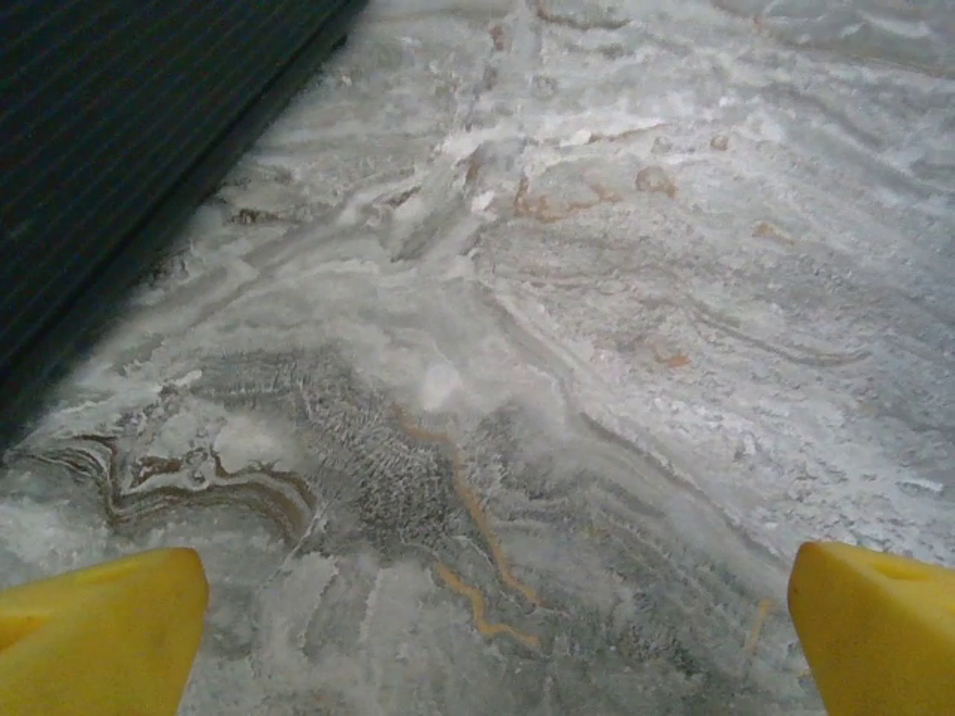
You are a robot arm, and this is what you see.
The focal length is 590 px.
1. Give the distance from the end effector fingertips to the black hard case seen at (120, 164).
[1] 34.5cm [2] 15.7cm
2
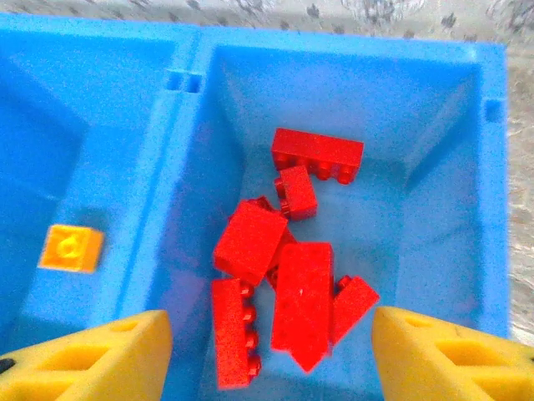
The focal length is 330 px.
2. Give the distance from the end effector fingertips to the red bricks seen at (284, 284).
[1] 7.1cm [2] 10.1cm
2
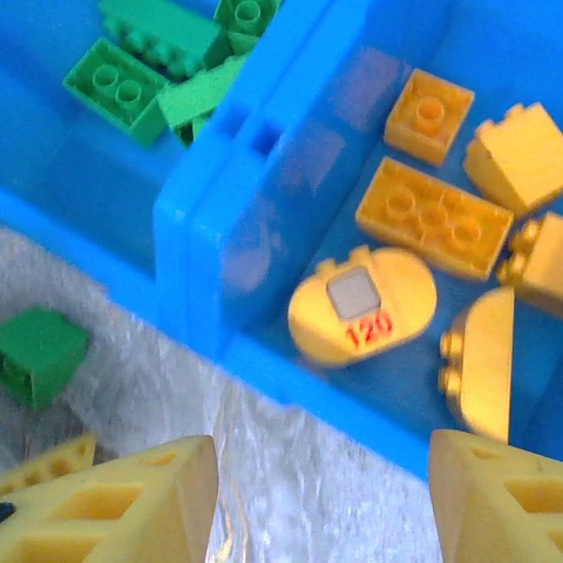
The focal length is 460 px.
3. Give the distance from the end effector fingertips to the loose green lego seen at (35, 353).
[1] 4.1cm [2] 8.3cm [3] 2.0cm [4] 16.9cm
4
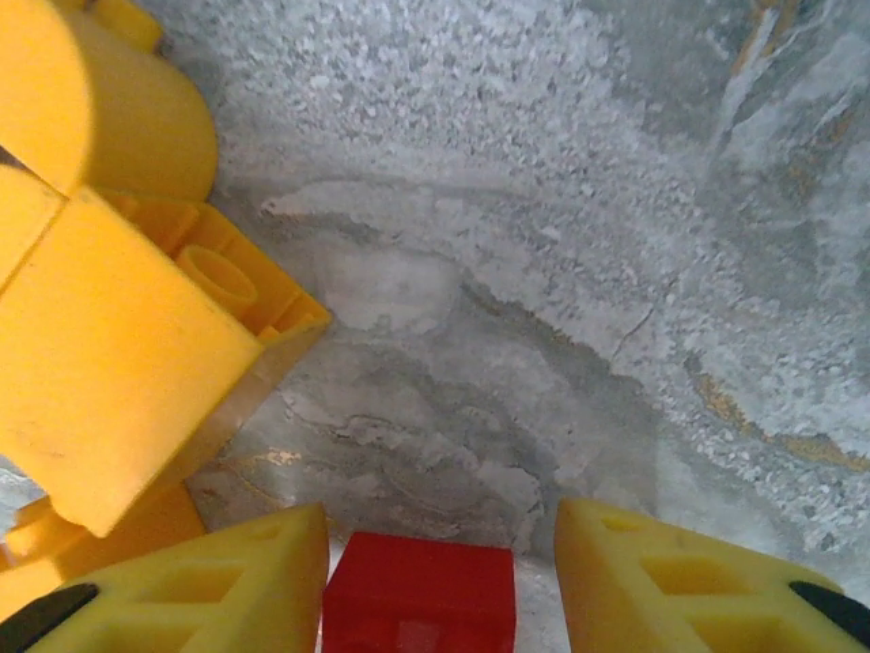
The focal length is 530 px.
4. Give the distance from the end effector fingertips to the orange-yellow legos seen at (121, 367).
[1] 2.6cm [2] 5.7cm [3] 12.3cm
2
